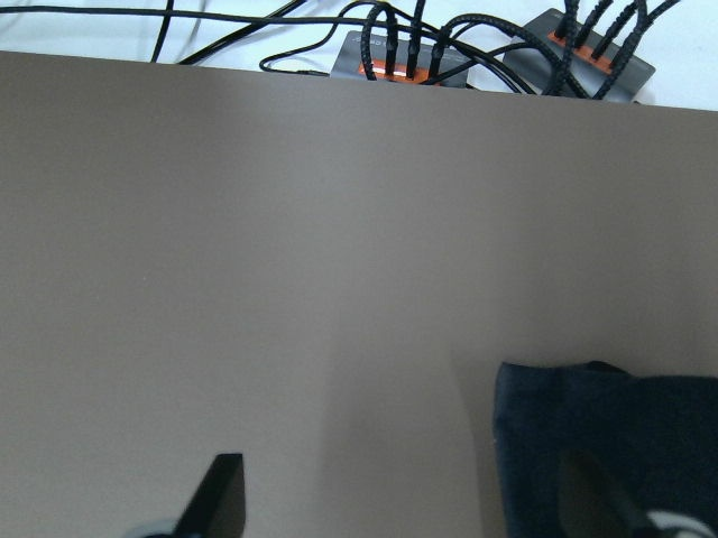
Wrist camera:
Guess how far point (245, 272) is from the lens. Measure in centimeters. 26.7 centimeters.
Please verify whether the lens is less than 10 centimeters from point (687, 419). Nope.
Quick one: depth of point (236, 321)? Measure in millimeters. 256 millimeters.
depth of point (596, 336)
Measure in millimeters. 255 millimeters.
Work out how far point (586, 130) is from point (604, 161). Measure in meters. 0.022 meters.
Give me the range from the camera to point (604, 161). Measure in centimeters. 29.5 centimeters.
